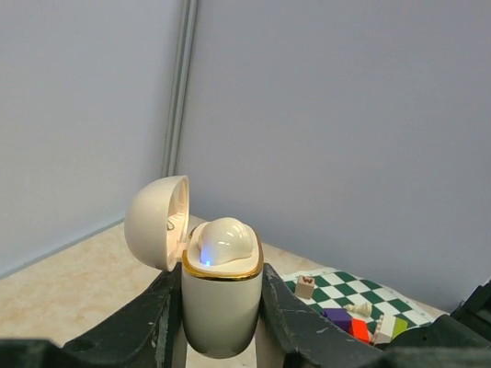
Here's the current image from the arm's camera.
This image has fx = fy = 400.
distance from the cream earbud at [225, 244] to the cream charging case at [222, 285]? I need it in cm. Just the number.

1.2

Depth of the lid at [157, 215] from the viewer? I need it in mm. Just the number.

115

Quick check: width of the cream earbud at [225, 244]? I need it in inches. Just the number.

0.6

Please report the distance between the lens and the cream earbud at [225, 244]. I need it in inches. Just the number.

4.2

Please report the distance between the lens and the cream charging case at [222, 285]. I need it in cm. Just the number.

10.0

